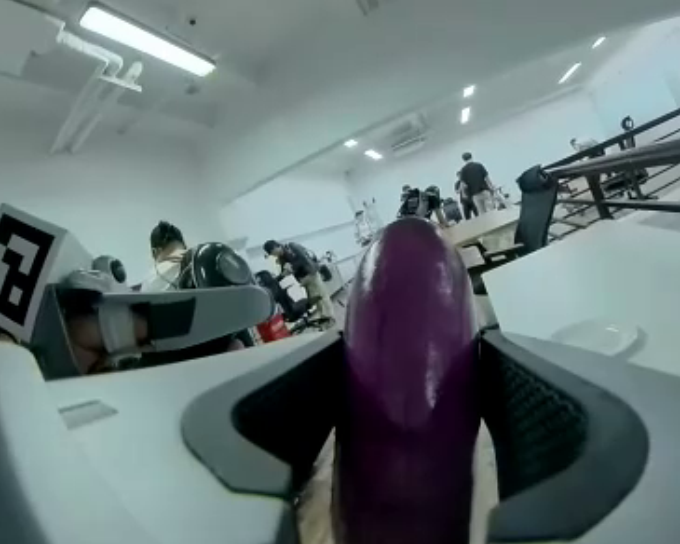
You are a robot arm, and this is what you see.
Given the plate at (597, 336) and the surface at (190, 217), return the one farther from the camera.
surface at (190, 217)
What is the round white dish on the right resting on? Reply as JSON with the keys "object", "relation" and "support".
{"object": "white dish", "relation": "on", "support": "white table"}
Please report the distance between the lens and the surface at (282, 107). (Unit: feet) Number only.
9.7
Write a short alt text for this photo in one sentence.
A gripper holds a shiny purple eggplant in a bright white room where several people are busy in the background.
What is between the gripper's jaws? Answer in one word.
Eggplant
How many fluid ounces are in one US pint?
There are 16 US fluid ounces in one US pint.
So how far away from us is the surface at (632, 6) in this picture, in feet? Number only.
3.5
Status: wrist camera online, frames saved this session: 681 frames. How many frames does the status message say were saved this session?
The status message says 681 frames were saved this session.
